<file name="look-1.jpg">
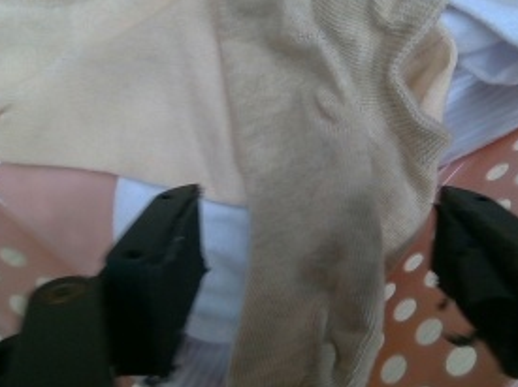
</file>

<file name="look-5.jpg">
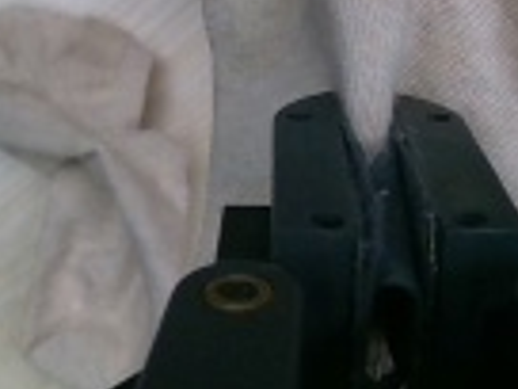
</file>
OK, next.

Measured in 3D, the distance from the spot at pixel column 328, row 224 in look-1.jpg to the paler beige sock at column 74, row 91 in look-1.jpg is 10.2 centimetres.
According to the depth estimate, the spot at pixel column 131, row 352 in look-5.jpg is 32.1 centimetres from the camera.
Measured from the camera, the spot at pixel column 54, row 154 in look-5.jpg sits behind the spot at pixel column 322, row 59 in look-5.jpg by 15.6 centimetres.
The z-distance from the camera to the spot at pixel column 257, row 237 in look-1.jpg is 13.7 centimetres.
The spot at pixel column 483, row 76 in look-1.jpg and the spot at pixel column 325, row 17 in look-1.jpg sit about 6.2 centimetres from each other.
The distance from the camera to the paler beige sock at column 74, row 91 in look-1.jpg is 15.0 centimetres.
